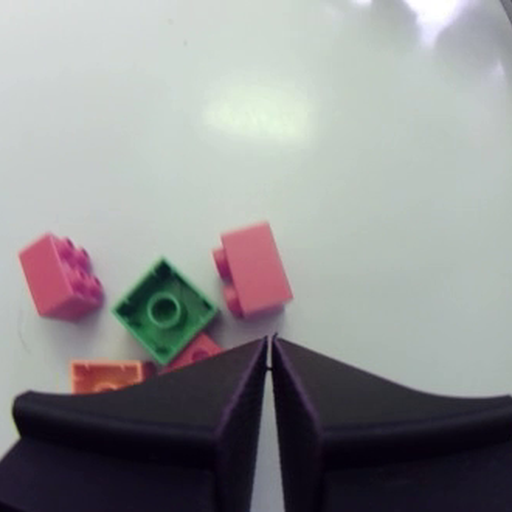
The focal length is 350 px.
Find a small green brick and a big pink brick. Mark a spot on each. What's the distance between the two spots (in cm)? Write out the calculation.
Small green brick: at (163, 311), depth ≈ 13.9 cm
Big pink brick: at (245, 258), depth ≈ 12.9 cm
Offset in the image plane ≈ 4.1 cm
Depth offset = 13.9 - 12.9 = 1.0 cm
Total distance = sqrt(offset in the image plane^2 + depth offset^2) = sqrt(4.1^2 + 1.0^2) = 4.2 cm
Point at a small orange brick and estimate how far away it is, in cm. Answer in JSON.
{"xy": [98, 374], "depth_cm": 12.6}
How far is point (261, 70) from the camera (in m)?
0.19
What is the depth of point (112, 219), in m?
0.16
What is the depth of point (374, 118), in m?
0.19
